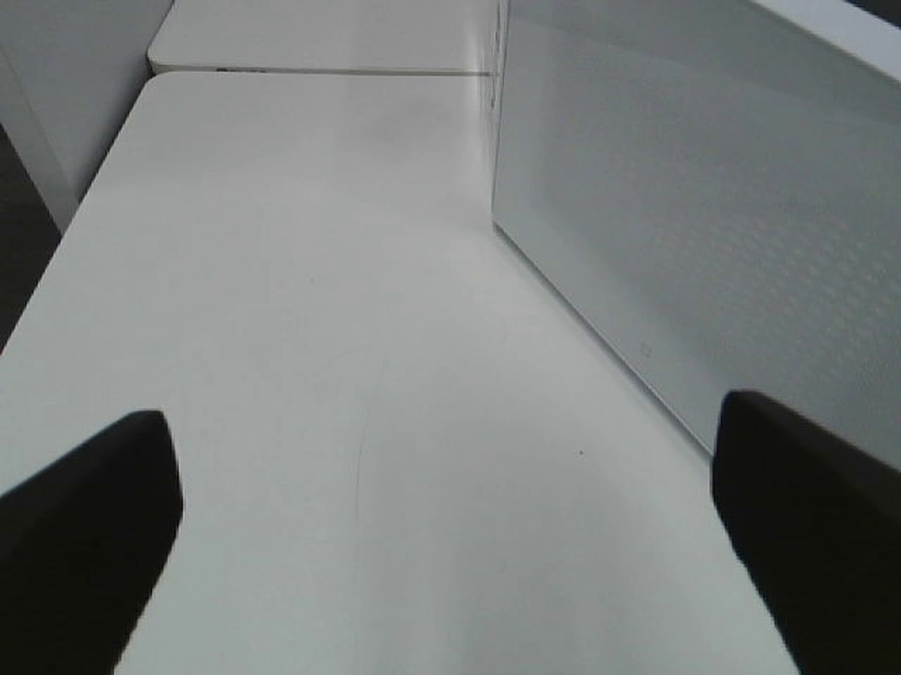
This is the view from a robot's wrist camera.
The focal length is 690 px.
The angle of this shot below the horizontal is 50 deg.
